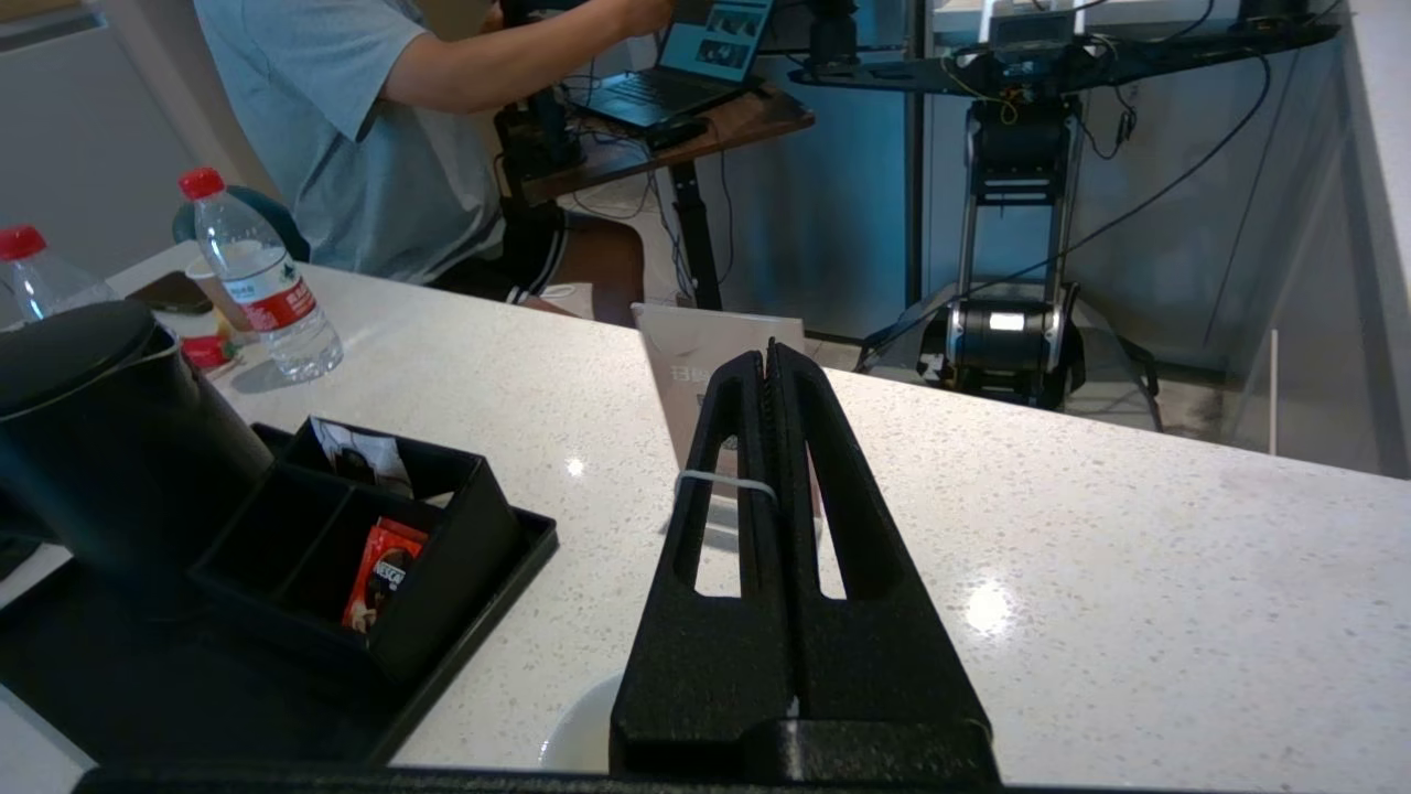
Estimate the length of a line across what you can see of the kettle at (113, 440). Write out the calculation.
True span ~ 15.4 cm
Endpoints: (52, 540), (177, 339)
Span in pixels = sqrt((177 - 52)**2 + (540 - 339)**2) = 237 px
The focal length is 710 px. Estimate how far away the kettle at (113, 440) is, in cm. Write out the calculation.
Depth = focal length * true span / span in pixels = 710 * 15.4 / 237 = 46.1 cm
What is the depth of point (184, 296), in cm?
91.2
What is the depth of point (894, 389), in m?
0.550
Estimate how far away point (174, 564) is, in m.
0.465
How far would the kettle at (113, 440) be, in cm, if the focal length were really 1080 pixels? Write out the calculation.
Depth = focal length * true span / span in pixels = 1080 * 15.4 / 237 = 70.2 cm
